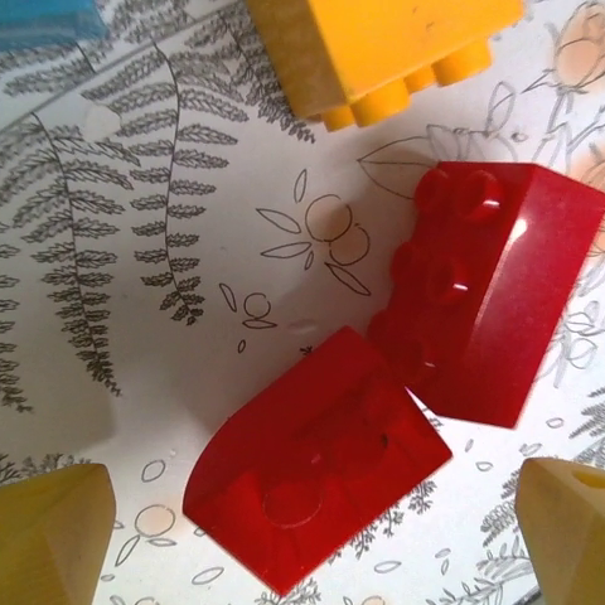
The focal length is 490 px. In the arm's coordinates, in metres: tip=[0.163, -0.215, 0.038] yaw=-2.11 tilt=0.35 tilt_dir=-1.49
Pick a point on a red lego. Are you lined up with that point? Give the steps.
Red lego: at (320, 460)
Going straight down, the gripper lands at: (309, 472)
Error right in the image ≈ 0.003 m
Error up in the image ≈ 0.002 m
Image right, in the arm's axes = (cos(yaw), sin(yaw)) = (cos(-2.11), sin(-2.11)) = (-0.513, -0.858)
Image up, in the arm's axes = (-sin(yaw), cos(yaw)) = (0.858, -0.513)
Move = error right × image right + error up × image up = 0.003 × (-0.513, -0.858) + 0.002 × (0.858, -0.513) = (0.000, -0.004) m
Target = tip + move = (0.163, -0.215) + (0.000, -0.004) = (0.163, -0.219) m
Length of the move = √(0.000² + (-0.004)²) = 0.004 m
Lined up (within 0.02 m)? 0.004 < 0.02, so yes
